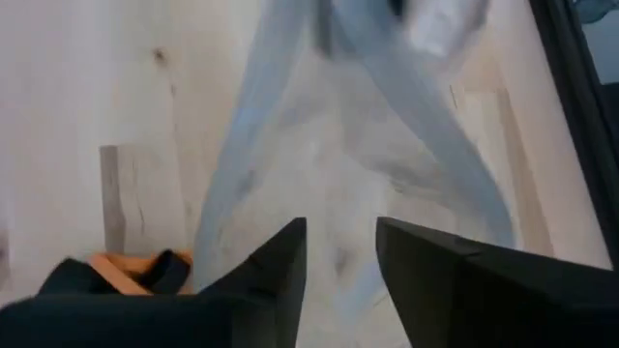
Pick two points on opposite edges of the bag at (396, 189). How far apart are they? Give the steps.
Physical size ≈ 21.8 cm
Endpoints: (227, 138), (510, 225)
Size in the image = √((510 - 227)² + (225 - 138)²) = 296 px
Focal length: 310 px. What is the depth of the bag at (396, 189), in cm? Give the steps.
Distance = focal length × physical size / size in the image = 310 × 21.8 / 296 = 22.8 cm
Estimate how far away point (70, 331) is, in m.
0.037
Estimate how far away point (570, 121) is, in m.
0.265
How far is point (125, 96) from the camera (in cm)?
19.4
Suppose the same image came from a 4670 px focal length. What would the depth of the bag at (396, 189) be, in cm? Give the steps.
Distance = focal length × physical size / size in the image = 4670 × 21.8 / 296 = 343.9 cm
